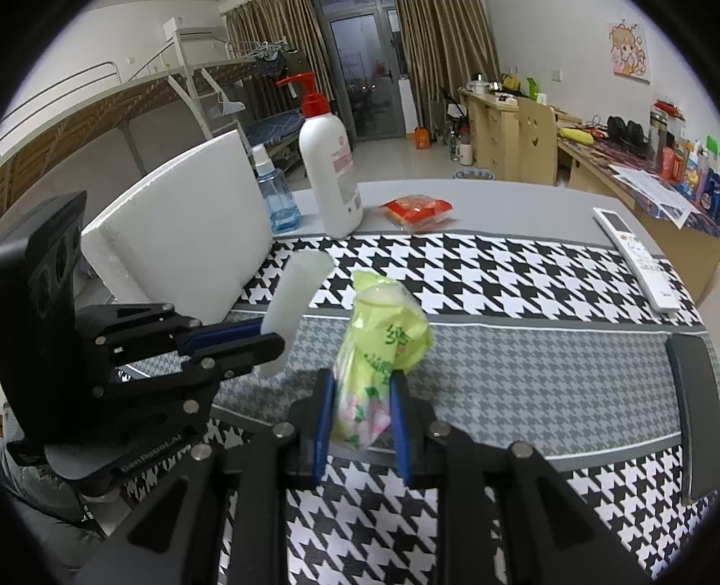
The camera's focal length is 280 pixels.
closest to cam between the spot at (305,177) and the spot at (199,210)? Return JSON. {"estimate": "spot at (199,210)"}
Check: the spot at (546,430) nearer than 20 cm to camera? Return JSON. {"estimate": true}
The spot at (203,432) and the spot at (476,453): which of them is farther from the lens? Return JSON. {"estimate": "spot at (203,432)"}
depth from camera for the spot at (195,253)
In cm, please. Return JSON. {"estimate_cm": 21.5}
the depth at the spot at (195,230)? In cm, please. Return JSON. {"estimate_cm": 21.1}
